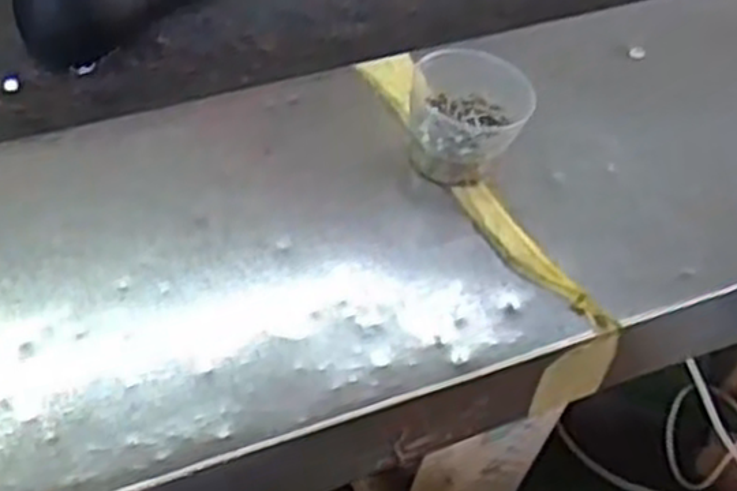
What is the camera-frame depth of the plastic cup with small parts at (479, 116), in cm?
54.3
